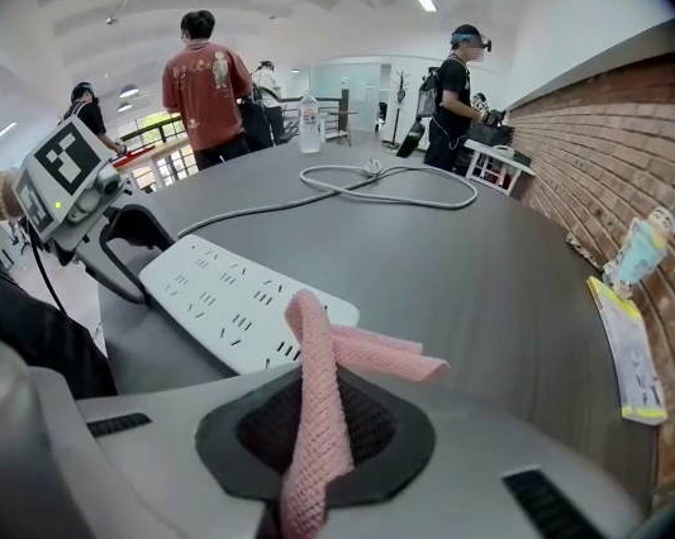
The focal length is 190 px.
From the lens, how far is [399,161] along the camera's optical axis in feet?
1.783

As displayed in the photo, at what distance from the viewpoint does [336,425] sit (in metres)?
0.066

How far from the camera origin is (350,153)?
1.891 ft

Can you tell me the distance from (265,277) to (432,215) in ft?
0.962

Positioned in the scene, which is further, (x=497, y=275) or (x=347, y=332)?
(x=497, y=275)

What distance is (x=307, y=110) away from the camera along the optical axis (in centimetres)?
47.5

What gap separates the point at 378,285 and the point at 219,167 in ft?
1.966

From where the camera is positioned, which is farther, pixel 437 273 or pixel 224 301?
pixel 437 273

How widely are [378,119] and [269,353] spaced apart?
6.018m

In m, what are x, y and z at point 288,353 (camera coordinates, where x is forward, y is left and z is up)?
(0.115, 0.031, -0.055)

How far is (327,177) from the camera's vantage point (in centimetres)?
40.6

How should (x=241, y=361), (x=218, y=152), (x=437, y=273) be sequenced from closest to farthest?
(x=241, y=361) → (x=437, y=273) → (x=218, y=152)

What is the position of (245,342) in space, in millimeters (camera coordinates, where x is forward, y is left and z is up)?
(118, 63, -51)

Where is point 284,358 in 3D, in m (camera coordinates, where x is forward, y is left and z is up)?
(0.113, 0.033, -0.058)

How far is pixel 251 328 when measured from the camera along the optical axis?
125mm

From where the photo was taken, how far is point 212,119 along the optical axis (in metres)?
0.746

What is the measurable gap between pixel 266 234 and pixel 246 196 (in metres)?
0.148

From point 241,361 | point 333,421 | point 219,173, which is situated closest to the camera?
point 333,421

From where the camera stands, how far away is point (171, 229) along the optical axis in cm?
19.4

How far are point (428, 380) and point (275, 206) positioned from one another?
30.3 cm

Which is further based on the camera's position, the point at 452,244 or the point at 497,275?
the point at 452,244

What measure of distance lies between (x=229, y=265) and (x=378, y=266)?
0.158 m

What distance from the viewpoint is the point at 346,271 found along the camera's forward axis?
0.687ft
